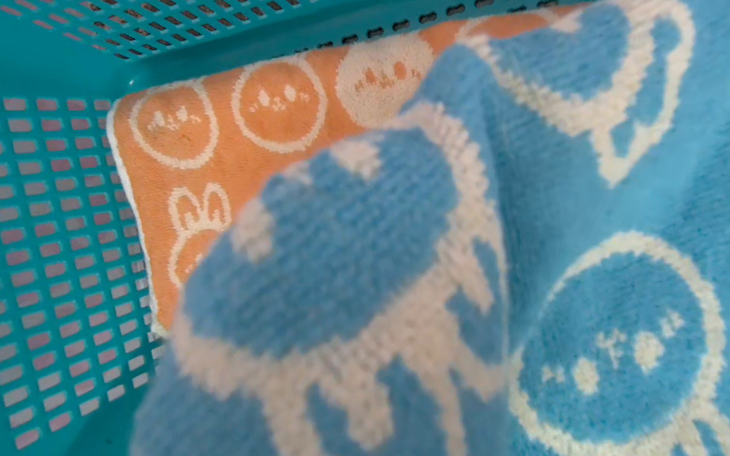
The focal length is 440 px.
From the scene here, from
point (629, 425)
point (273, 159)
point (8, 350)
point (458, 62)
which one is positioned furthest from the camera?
point (8, 350)

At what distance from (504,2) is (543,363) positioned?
17.5 cm

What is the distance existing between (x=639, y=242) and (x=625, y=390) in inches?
1.24

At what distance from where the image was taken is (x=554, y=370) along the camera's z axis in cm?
9.5

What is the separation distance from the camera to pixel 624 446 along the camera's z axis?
0.09 m

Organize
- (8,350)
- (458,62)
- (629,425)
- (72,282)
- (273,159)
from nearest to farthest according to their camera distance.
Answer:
(458,62), (629,425), (273,159), (8,350), (72,282)

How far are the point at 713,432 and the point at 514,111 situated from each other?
3.26 inches

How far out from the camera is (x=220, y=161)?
0.796 feet

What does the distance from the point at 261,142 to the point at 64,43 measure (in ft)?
0.41

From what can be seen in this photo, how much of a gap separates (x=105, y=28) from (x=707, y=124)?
278mm

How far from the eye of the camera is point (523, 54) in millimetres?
67

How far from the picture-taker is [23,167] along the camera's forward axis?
265 millimetres

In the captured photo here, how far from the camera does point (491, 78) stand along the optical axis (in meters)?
0.07

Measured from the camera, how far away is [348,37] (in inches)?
9.49

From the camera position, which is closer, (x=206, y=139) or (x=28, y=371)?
(x=206, y=139)

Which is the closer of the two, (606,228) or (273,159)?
(606,228)

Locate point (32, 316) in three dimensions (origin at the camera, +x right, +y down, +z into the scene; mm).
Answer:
(-169, 41, 264)

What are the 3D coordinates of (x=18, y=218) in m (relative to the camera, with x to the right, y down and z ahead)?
(-0.176, -0.006, 0.262)

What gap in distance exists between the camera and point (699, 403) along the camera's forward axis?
0.286ft

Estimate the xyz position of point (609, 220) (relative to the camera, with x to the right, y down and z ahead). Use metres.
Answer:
(0.049, -0.001, 0.080)

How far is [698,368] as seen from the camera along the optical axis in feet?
0.28
